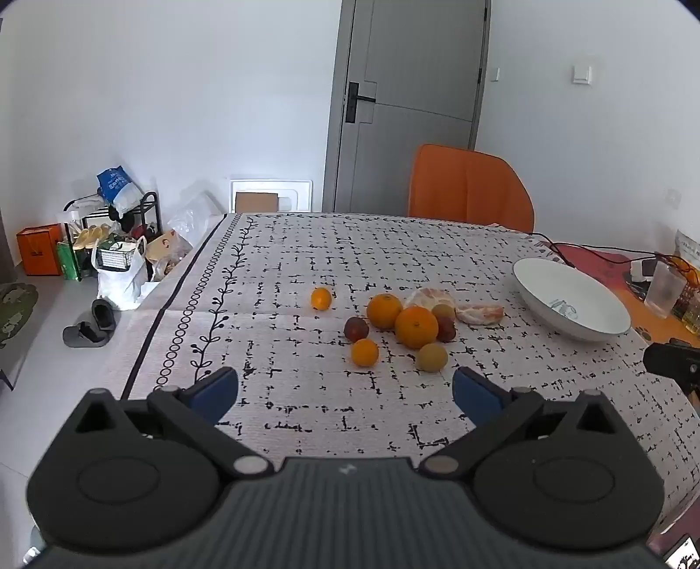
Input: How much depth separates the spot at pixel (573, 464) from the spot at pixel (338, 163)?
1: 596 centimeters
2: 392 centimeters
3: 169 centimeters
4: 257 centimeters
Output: 3
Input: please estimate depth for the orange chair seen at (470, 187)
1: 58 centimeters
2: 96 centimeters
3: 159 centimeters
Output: 2
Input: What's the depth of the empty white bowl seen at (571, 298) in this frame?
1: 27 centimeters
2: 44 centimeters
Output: 2
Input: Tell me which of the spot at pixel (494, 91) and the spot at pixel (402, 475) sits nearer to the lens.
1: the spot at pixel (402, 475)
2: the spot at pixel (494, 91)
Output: 1
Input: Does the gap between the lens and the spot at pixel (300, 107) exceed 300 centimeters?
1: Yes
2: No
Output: 2
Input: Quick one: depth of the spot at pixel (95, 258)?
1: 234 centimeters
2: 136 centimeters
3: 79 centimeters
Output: 2
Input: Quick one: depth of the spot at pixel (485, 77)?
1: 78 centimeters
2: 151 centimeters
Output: 2
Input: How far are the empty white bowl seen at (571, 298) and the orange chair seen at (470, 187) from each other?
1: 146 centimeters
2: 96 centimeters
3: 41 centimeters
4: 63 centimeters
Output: 4
